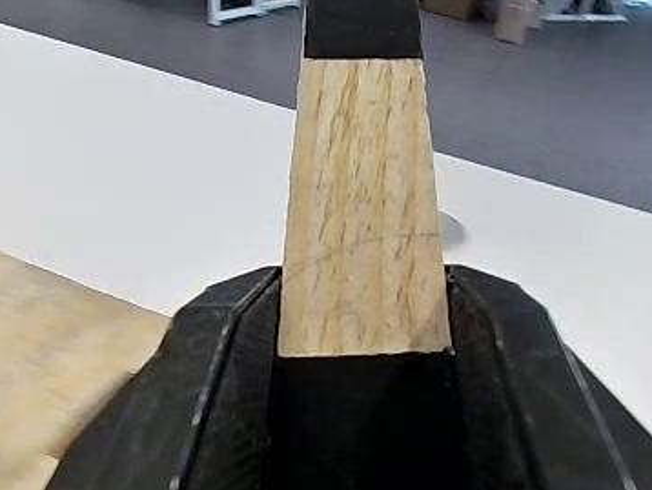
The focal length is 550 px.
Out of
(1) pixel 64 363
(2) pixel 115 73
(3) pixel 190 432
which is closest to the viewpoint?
(3) pixel 190 432

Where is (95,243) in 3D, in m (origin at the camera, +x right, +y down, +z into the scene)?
(-0.126, -0.001, 0.317)

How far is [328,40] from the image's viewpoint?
0.121 metres

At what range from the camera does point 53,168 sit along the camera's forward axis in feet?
1.249

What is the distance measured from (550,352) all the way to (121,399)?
2.03 inches

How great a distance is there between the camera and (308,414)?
8.5cm

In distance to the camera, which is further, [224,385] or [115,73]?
[115,73]

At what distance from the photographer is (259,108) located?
0.515m

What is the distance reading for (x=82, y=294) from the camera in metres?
0.238

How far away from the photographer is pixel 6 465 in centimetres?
17.0

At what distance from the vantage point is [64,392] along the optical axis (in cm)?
19.4

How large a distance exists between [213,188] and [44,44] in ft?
1.097

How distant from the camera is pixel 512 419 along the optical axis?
0.195 ft

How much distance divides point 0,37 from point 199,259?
437mm

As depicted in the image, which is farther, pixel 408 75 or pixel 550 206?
pixel 550 206

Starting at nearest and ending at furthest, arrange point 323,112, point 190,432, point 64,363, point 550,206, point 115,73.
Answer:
point 190,432 < point 323,112 < point 64,363 < point 550,206 < point 115,73

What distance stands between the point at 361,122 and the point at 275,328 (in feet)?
0.149

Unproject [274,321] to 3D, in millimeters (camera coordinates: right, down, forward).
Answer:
(-8, 12, 90)

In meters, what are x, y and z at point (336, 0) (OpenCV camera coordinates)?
(0.002, -0.056, 0.127)

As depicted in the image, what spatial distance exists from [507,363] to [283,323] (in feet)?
0.128

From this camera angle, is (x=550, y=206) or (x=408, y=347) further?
(x=550, y=206)

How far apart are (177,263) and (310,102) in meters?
0.212

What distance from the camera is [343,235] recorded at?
0.324 feet
